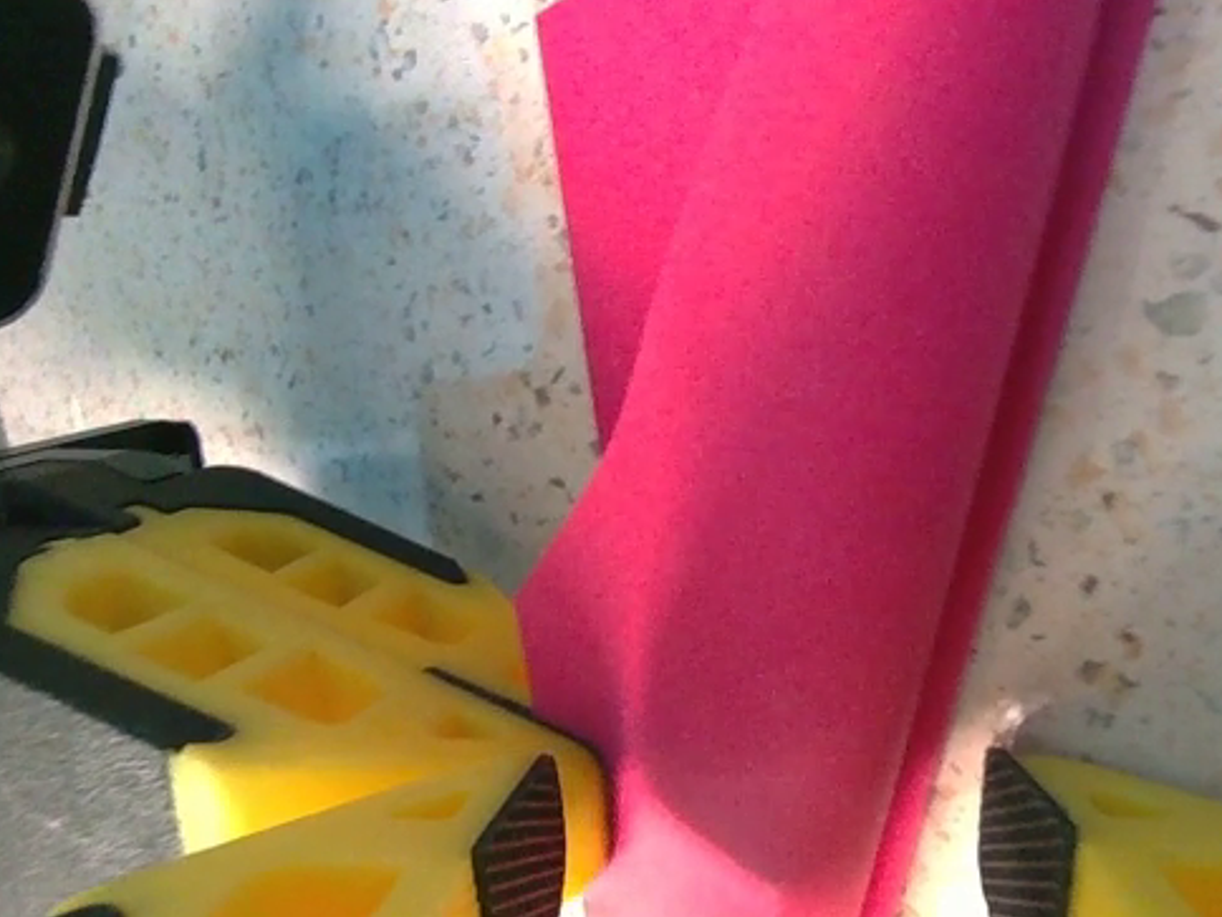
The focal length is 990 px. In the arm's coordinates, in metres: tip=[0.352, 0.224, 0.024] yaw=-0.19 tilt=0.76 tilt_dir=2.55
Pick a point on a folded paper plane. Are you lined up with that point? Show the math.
Folded paper plane: pixel (882, 327)
Going straight down, the gripper lands at: (773, 804)
Gap right in the image ≈ 0.012 m
Gap up in the image ≈ 0.045 m
Image right, in the arm's axes = (cos(yaw), sin(yaw)) = (cos(-0.19), sin(-0.19)) = (0.982, -0.189)
Image up, in the arm's axes = (-sin(yaw), cos(yaw)) = (0.189, 0.982)
Move = gap right × image right + gap up × image up = 0.012 × (0.982, -0.189) + 0.045 × (0.189, 0.982) = (0.020, 0.042) m
New position = tip + move = (0.352, 0.224) + (0.020, 0.042) = (0.372, 0.266) m
Length of the move = √(0.020² + 0.042²) = 0.047 m
Lined up (within 0.02 m)? 0.047 ≥ 0.02, so no
